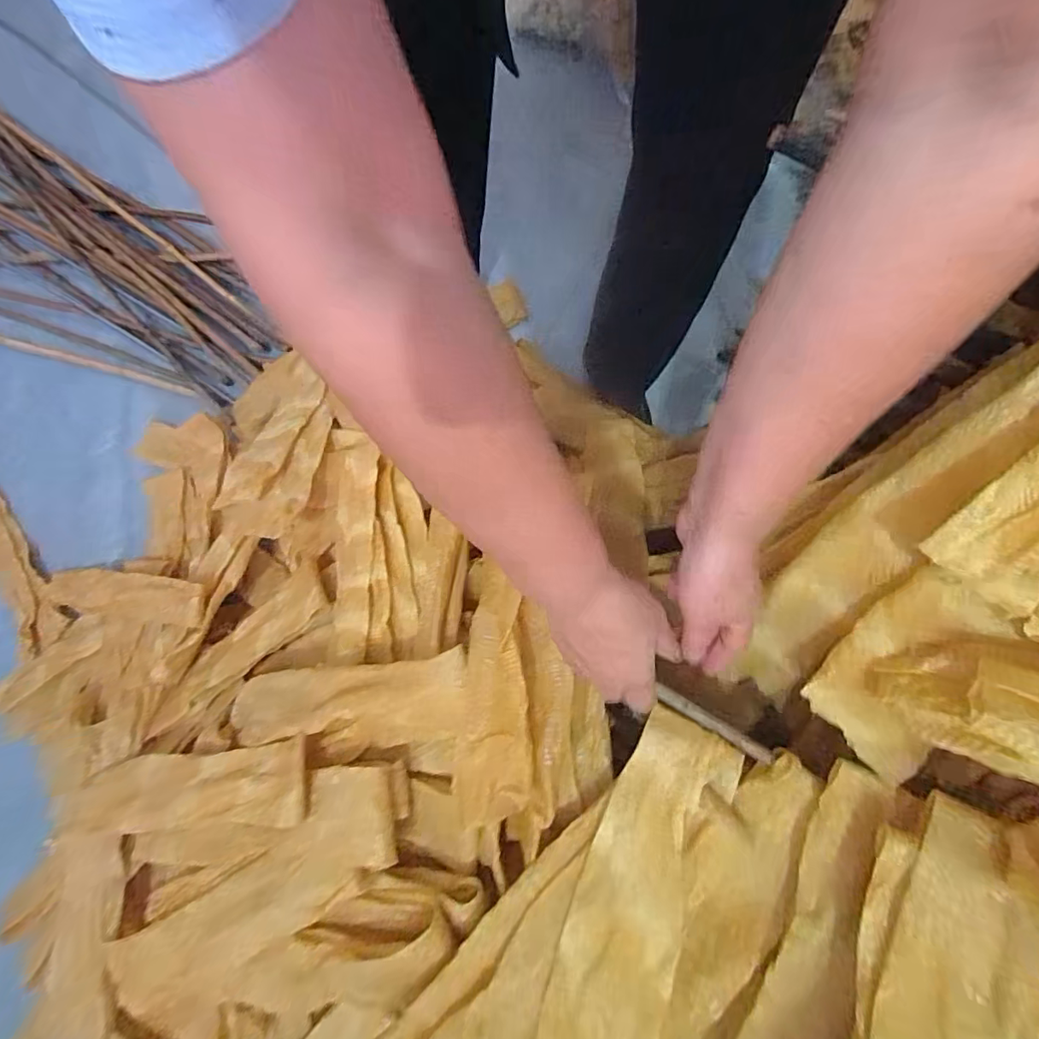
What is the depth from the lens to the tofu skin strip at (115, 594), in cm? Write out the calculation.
Opposite edges: (45, 585), (203, 605)
Physical span across the view ≈ 24.0 cm
Span in pixels = sqrt((203 - 45)^2 + (605 - 585)^2) = 159 px
Focal length ≈ 500 px
Depth = focal length * physical span / span in pixels = 500 * 24.0 / 159 = 75.5 cm
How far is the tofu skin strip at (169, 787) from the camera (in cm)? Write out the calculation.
Opposite edges: (66, 804), (304, 777)
Physical span across the view ≈ 26.9 cm
Span in pixels = sqrt((304 - 66)^2 + (804 - 777)^2) = 240 px
Depth = focal length * physical span / span in pixels = 500 * 26.9 / 240 = 56.0 cm
